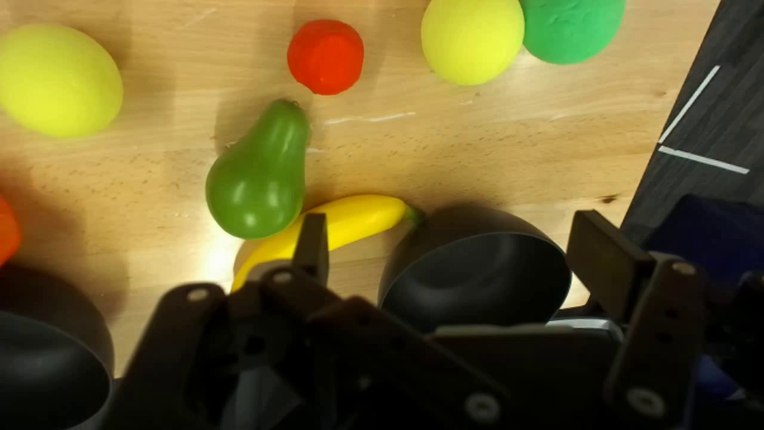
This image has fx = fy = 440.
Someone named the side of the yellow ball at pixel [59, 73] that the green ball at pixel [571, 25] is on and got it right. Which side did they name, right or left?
Right

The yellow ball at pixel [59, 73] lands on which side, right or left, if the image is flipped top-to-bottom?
Left

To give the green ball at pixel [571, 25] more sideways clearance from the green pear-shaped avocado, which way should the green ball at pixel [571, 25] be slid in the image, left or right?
Right

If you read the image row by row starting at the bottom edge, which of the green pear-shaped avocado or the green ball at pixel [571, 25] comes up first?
The green pear-shaped avocado

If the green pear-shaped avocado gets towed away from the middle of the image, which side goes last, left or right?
Right

